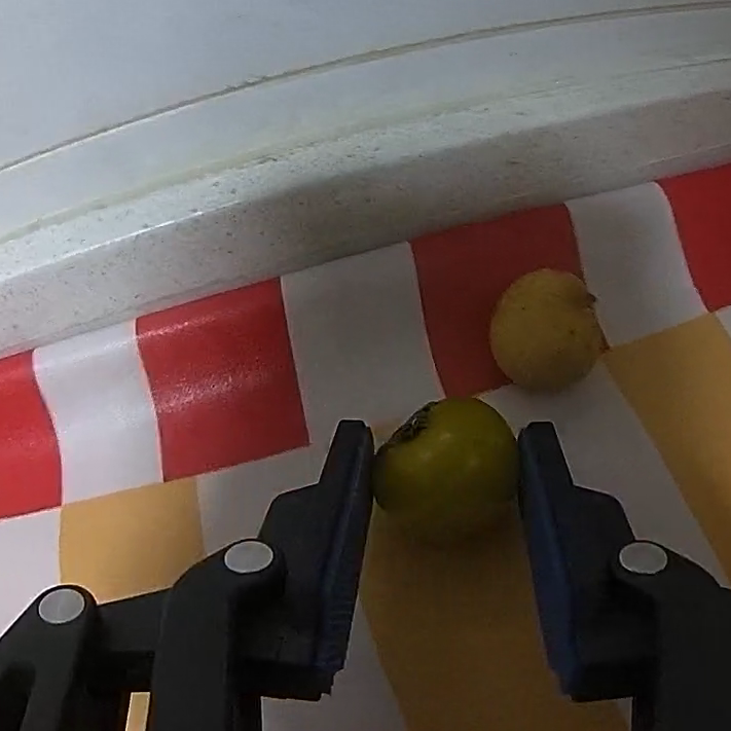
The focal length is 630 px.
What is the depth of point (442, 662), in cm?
10.9
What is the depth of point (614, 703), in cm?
10.1
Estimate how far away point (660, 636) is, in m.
0.061
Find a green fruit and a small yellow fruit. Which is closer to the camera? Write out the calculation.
Green fruit: pixel (448, 474), depth ≈ 11.2 cm
Small yellow fruit: pixel (545, 330), depth ≈ 13.7 cm
Comparison: 11.2 < 13.7
Closer to the camera: green fruit
